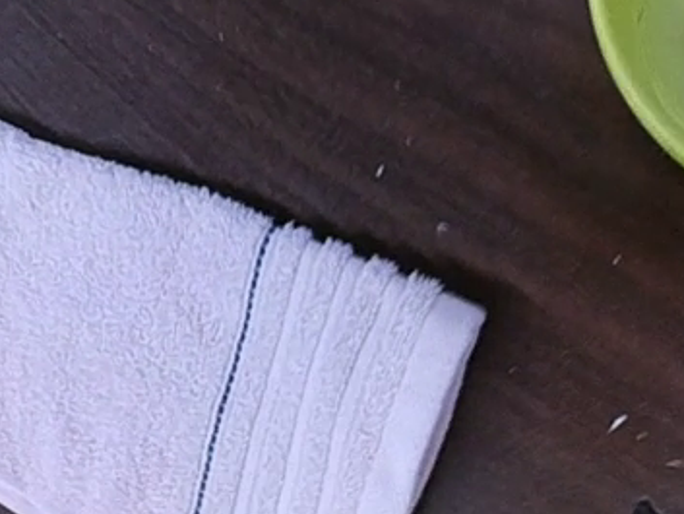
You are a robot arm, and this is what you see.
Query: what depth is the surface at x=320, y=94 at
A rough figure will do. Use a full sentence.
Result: The range from the camera to the surface at x=320, y=94 is 210mm.
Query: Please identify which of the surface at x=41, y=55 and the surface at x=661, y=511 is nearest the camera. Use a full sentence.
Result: Of the surface at x=41, y=55 and the surface at x=661, y=511, the one in front from the camera's view is the surface at x=661, y=511.
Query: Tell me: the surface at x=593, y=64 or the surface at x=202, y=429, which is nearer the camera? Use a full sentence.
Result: Out of the surface at x=593, y=64 and the surface at x=202, y=429, closest to the camera is the surface at x=593, y=64.
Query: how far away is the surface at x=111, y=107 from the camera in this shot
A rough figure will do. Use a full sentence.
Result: The picture puts the surface at x=111, y=107 at a depth of 237mm.
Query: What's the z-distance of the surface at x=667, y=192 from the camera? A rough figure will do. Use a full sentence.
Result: Seen from the camera, the surface at x=667, y=192 lies at a depth of 177mm.
